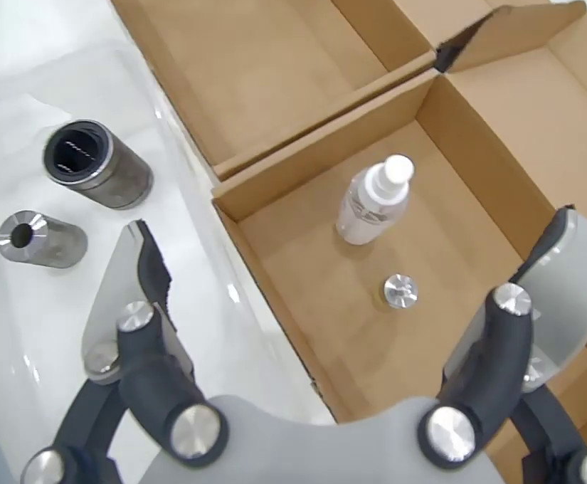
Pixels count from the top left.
Query: Which sits further from the lens, the small plastic spray bottle at (374, 198) or the point at (18, 178)?
Result: the point at (18, 178)
Query: Camera-to-smaller bushing at (39, 240) range?
Result: approx. 26.4 cm
Query: Which is nearer to the camera, would you say: the point at (133, 386) or the larger sleeve at (95, 165)?
Result: the point at (133, 386)
Query: Find the depth of the point at (436, 214).
Result: approx. 30.0 cm
Query: Depth reading at the point at (323, 303)?
Result: approx. 29.3 cm
Query: What is the distance between the camera and the point at (464, 213)?
Result: approx. 29.9 cm
